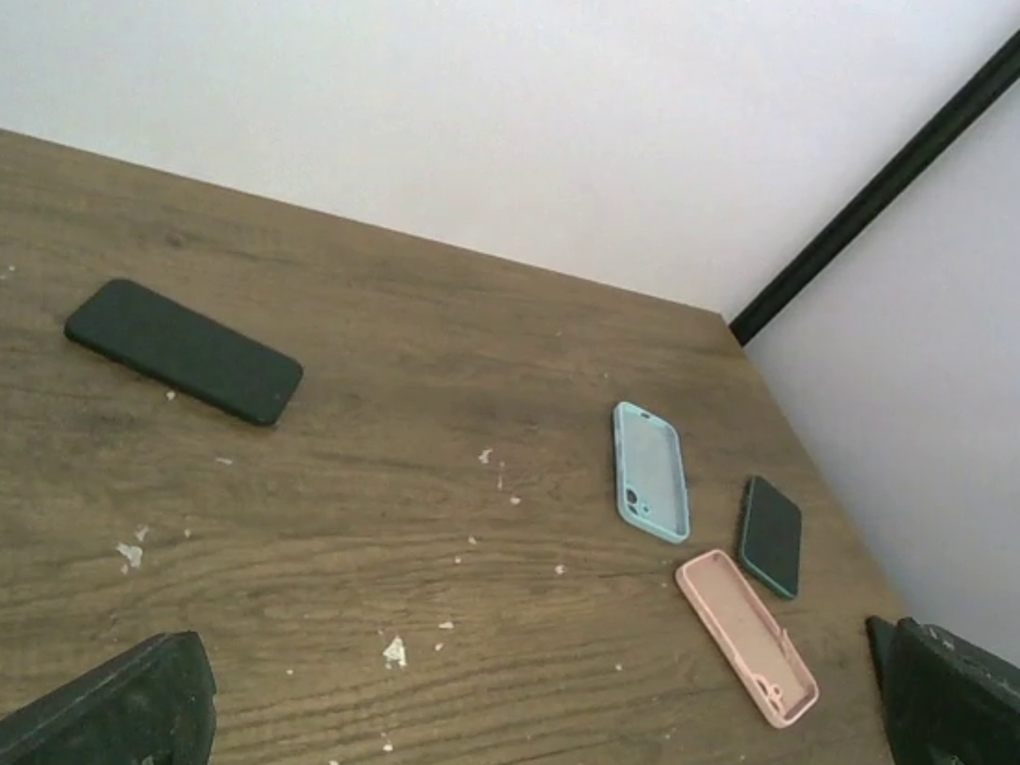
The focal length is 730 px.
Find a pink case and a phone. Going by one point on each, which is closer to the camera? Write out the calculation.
Pink case: pixel (759, 651), depth ~ 63.2 cm
Phone: pixel (134, 326), depth ~ 49.4 cm
Comparison: 49.4 < 63.2
Closer: phone
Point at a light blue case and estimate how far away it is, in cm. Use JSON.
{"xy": [652, 486], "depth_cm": 69.8}
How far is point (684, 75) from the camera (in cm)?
71.1
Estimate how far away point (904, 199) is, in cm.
91.0
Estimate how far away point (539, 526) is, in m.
0.589
